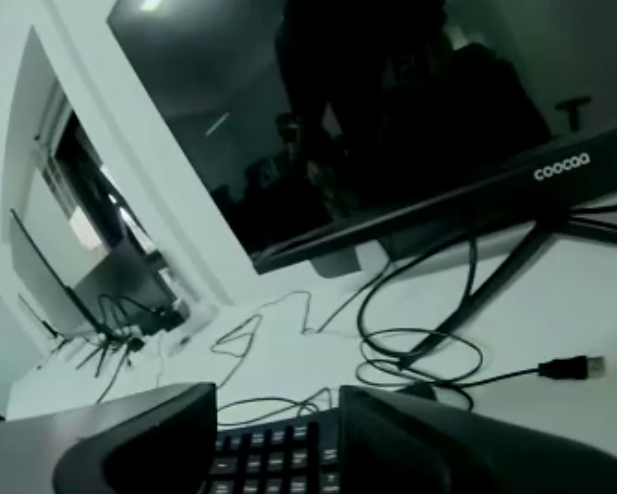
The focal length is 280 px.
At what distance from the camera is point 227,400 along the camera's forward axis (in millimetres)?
310

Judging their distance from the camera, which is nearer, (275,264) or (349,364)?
(349,364)

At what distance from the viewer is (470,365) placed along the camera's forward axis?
204 mm

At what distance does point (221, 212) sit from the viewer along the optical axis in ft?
1.018

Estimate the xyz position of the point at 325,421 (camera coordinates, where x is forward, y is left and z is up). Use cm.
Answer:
(18.5, -1.4, -12.7)

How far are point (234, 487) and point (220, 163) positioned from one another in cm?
29.2

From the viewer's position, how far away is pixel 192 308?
0.594 meters

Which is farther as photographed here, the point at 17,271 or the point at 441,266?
the point at 17,271

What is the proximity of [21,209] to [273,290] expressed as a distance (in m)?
2.137

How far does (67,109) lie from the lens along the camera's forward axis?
2.834 feet

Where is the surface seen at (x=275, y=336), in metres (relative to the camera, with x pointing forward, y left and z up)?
(0.399, 0.048, -0.133)

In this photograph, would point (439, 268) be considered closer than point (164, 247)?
Yes

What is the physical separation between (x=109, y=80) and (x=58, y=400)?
936 millimetres

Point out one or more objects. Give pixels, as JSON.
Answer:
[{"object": "USB plug", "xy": [570, 373]}]

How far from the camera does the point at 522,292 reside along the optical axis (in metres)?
0.235

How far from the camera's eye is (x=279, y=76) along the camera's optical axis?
0.214 metres

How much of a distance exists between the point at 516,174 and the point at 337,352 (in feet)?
0.793

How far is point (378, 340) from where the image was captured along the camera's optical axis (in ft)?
0.945
